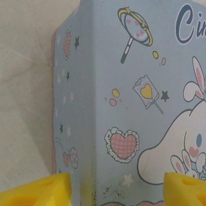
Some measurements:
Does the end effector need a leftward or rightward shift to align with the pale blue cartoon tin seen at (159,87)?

Hmm, right.

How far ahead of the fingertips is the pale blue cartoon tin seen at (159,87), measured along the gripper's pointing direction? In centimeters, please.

Something like 2.6 centimeters.

